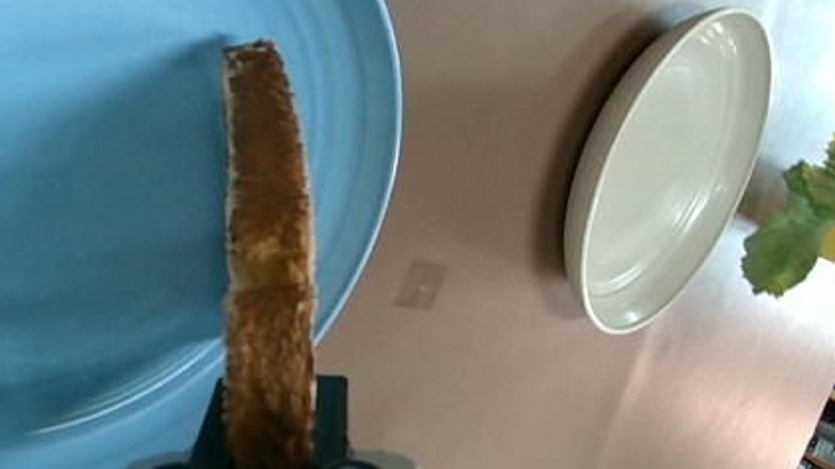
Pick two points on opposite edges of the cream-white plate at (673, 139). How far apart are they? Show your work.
Physical size ≈ 19.1 cm
Edges: (595, 324), (735, 9)
Size in pixels = √((735 − 595)² + (324 − 9)²) = 345 px
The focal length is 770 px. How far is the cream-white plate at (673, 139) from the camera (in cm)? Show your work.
Distance = focal length × physical size ÷ size in pixels = 770 × 19.1 ÷ 345 = 42.6 cm
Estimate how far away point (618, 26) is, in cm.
38.4
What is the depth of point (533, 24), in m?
0.338
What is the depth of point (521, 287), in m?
0.409
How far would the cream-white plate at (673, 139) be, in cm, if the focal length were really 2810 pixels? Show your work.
Distance = focal length × physical size ÷ size in pixels = 2810 × 19.1 ÷ 345 = 155.6 cm
